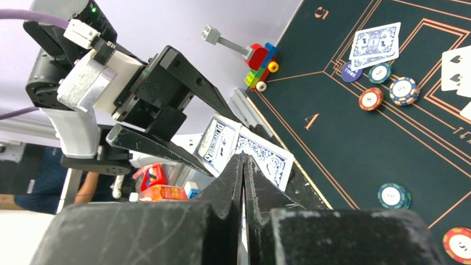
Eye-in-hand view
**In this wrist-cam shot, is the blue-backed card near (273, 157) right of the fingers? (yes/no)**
Yes

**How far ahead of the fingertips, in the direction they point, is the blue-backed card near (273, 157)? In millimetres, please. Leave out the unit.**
42

